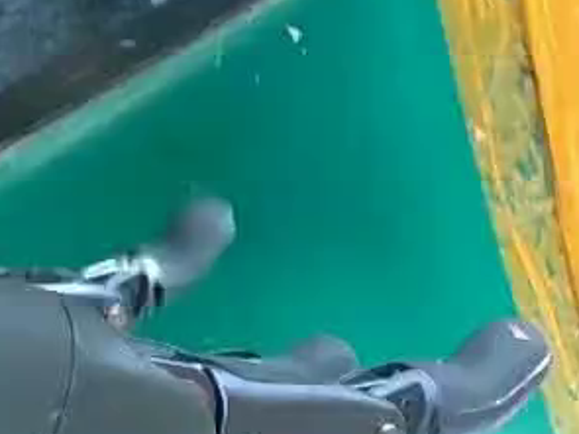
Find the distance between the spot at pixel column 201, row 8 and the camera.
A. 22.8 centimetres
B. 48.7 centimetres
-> A.
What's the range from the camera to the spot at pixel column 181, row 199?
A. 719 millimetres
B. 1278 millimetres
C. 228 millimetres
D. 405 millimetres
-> C.
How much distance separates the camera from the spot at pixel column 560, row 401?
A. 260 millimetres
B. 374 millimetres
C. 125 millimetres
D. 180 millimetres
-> B.
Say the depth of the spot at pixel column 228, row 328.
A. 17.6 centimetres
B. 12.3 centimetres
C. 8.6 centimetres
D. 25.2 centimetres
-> D.
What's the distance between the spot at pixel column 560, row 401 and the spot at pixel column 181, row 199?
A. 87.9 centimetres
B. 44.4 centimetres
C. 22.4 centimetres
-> C.
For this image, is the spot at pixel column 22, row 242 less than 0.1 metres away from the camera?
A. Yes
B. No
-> B.
